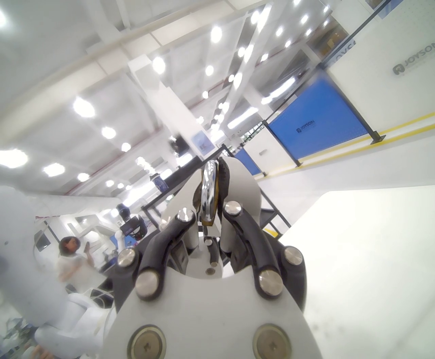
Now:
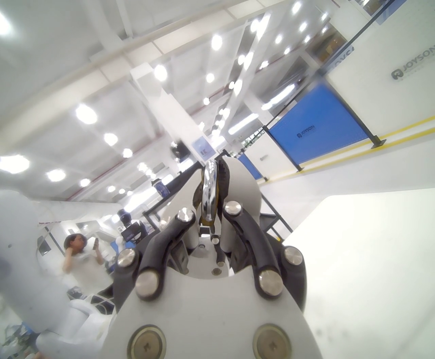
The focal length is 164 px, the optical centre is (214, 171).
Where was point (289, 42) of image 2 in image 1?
[289, 35]
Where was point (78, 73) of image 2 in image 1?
[75, 65]
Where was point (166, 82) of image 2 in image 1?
[164, 75]
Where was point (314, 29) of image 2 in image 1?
[315, 22]
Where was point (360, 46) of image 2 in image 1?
[362, 40]
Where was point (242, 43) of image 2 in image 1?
[242, 35]
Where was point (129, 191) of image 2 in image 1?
[128, 185]
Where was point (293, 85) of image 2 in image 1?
[293, 79]
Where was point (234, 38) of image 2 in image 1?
[234, 30]
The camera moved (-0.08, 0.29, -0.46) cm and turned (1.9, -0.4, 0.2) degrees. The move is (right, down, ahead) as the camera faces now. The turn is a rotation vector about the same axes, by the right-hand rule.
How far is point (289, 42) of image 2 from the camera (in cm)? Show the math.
In image 1: (289, 35)
Lens distortion: too large to triangulate
Depth by eye ≈ 529.6 cm
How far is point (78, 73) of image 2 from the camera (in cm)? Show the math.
In image 1: (75, 65)
Lens distortion: too large to triangulate
Depth by eye ≈ 273.7 cm
